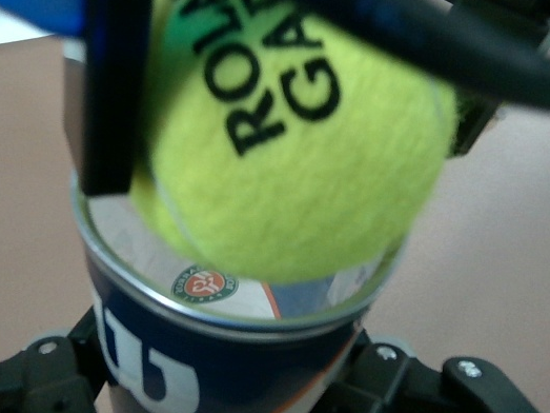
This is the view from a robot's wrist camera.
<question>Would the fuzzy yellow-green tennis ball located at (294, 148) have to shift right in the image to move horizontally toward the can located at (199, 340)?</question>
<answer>no</answer>
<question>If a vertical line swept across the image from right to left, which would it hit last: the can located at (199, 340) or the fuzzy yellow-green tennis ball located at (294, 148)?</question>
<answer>the can</answer>
